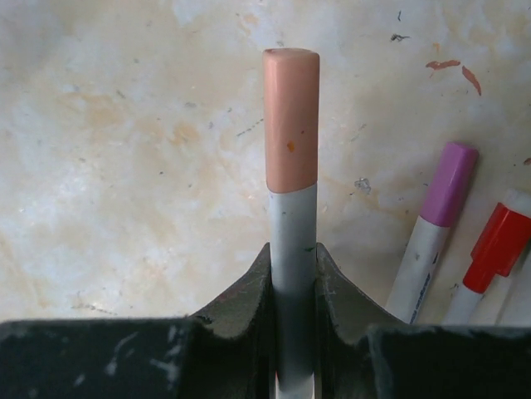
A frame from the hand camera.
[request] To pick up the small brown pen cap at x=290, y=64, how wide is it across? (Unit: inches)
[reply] 0.5 inches
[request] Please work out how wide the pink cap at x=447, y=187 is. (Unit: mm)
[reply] 12 millimeters
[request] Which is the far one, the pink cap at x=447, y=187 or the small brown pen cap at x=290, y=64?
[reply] the pink cap
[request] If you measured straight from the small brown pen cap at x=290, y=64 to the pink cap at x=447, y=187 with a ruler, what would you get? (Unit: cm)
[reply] 8.2 centimeters
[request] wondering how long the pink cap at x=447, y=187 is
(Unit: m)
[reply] 0.030 meters
